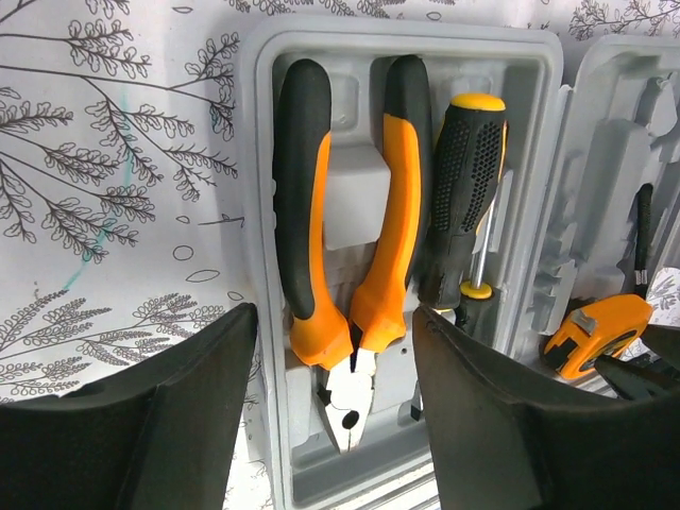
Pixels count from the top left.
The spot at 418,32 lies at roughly 12 cm from the camera.
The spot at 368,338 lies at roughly 16 cm from the camera.
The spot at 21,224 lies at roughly 11 cm from the camera.
